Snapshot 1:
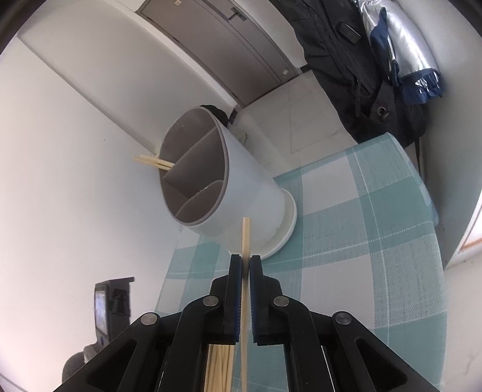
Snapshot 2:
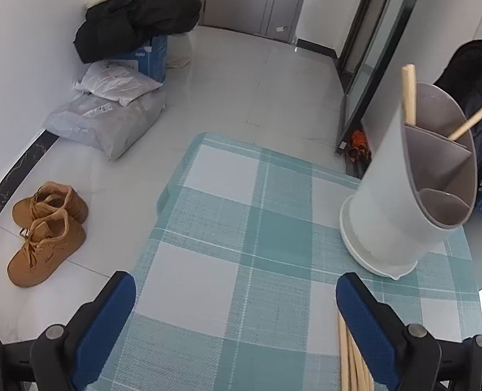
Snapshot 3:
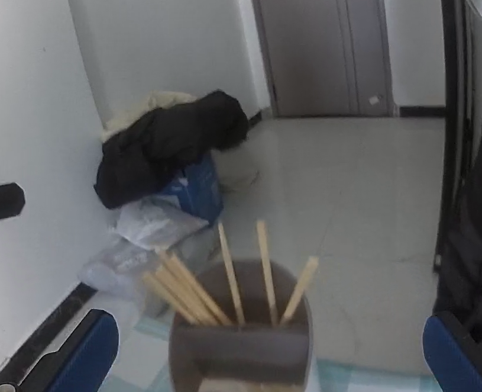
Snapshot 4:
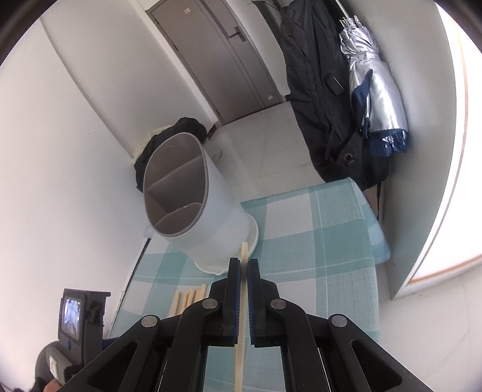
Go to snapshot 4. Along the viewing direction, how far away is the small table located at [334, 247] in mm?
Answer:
About 214 millimeters.
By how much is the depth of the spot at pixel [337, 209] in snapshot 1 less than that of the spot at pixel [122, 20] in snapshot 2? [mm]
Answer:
490 millimeters.
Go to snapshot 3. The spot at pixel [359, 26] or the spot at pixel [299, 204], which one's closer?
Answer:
The spot at pixel [299, 204].
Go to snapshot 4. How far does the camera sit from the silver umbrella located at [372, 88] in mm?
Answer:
About 191 millimeters.
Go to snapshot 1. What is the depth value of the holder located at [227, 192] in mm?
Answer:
About 178 millimeters.
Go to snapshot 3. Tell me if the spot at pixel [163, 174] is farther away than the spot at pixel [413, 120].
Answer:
No.
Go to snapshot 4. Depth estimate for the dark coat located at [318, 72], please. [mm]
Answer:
About 250 millimeters.
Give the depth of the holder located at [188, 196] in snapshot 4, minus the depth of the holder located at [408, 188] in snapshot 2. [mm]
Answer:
81 millimeters.
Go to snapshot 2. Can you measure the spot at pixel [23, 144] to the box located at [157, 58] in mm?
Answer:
About 665 millimeters.
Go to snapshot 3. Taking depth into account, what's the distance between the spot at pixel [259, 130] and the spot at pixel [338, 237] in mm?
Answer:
About 1327 millimeters.
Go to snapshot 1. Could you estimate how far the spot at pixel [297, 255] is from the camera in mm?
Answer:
About 212 millimeters.
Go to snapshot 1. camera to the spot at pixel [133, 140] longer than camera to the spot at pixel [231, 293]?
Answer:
Yes.
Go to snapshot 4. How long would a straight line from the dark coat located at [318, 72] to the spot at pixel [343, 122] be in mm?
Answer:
About 94 millimeters.
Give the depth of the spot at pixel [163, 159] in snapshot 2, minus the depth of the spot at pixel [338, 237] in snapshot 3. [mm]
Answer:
-356 millimeters.
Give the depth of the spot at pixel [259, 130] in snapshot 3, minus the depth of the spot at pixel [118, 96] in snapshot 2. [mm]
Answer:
1554 millimeters.
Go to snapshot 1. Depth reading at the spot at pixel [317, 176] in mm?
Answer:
About 265 millimeters.
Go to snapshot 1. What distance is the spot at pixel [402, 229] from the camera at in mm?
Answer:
About 140 millimeters.
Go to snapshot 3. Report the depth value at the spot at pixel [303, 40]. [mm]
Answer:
About 2223 millimeters.
